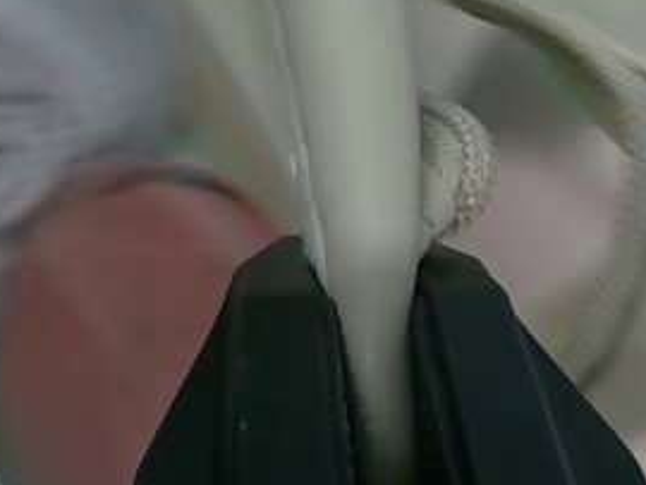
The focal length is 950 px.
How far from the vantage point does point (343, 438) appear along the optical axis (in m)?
0.07

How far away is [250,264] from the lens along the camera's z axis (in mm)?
81

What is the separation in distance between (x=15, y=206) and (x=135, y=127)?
29 millimetres

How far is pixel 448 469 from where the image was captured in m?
0.07

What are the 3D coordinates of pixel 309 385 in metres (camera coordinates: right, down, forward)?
(-0.001, 0.010, 0.068)

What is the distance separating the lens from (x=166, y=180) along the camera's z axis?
0.19 metres

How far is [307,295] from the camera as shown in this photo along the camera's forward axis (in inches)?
3.00

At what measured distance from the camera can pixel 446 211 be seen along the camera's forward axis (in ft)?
0.28

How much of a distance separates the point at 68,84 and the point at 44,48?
10 millimetres

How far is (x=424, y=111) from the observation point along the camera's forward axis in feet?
0.29

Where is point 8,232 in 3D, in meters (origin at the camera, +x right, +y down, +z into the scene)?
(-0.064, -0.002, 0.187)

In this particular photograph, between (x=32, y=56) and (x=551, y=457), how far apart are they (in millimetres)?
162

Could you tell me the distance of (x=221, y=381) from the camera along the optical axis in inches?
2.83

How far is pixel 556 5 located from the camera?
103 millimetres

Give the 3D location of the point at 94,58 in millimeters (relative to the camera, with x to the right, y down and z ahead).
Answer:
(-49, -40, 198)

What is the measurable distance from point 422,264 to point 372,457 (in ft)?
0.06
